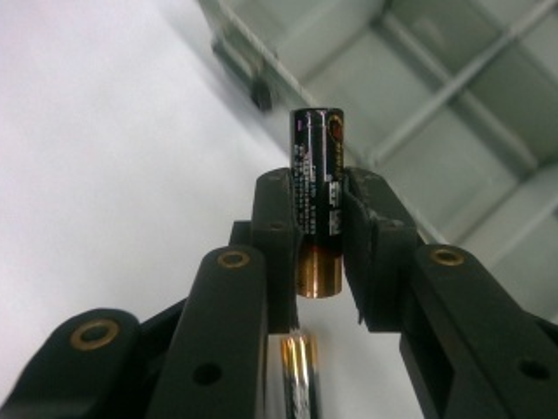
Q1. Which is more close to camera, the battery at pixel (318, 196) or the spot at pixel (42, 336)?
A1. The battery at pixel (318, 196).

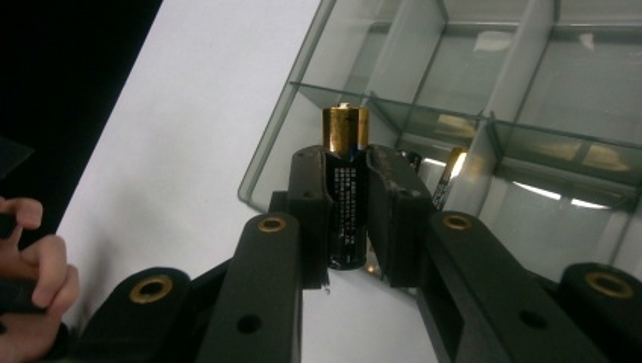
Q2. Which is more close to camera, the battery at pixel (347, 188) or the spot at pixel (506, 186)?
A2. The battery at pixel (347, 188).

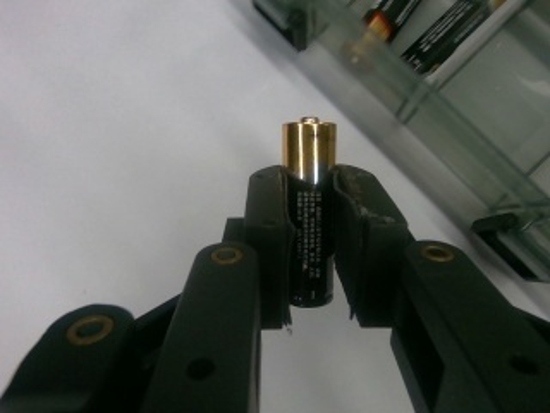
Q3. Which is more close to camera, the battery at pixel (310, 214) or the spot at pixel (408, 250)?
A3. The spot at pixel (408, 250).

